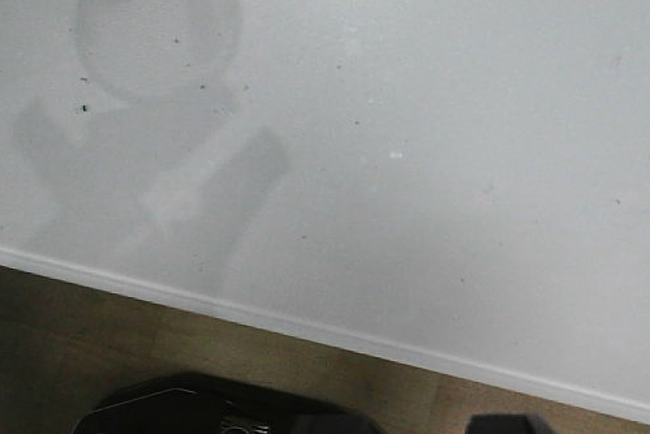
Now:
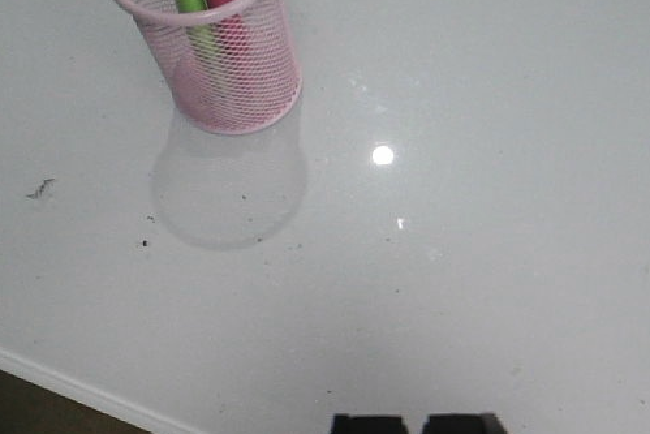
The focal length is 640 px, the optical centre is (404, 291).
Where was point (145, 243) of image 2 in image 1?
[84, 107]
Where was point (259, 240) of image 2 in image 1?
[203, 87]
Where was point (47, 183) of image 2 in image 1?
out of view
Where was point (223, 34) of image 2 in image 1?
out of view
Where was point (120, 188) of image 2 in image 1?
[44, 50]
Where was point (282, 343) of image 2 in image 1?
[247, 194]
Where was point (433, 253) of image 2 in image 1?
[389, 75]
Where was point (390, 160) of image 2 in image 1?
out of view
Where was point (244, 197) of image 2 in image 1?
[177, 40]
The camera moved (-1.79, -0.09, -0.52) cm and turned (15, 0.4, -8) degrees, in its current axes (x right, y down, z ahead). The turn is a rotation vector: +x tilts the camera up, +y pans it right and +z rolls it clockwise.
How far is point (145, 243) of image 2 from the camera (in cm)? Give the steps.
Match in image 1: (84, 107)
Lens distortion: small
Without the rotation = (84, 107) rotated by (-15, -0.4, 8) degrees = (110, 238)
Parallax in x = 110 − 145 = -35 px
Pixels from centre = 110 − 404 = -294 px
Depth = (focal length × move right − pixels from centre × move ahead) ÷ parallax = (640 × (-1.79) − (-294) × (-0.52)) ÷ (-35) = (-1145.6 − 152.88) ÷ (-35) = -1298.48 ÷ (-35) = 37.1 cm
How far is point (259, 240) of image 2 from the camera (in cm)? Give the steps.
Match in image 1: (203, 87)
Lens distortion: small
Without the rotation = (203, 87) rotated by (-15, -0.4, 8) degrees = (226, 236)
Parallax in x = 226 − 259 = -33 px
Pixels from centre = 226 − 404 = -178 px
Depth = (focal length × move right − pixels from centre × move ahead) ÷ parallax = (640 × (-1.79) − (-178) × (-0.52)) ÷ (-33) = (-1145.6 − 92.56) ÷ (-33) = -1238.16 ÷ (-33) = 37.5 cm
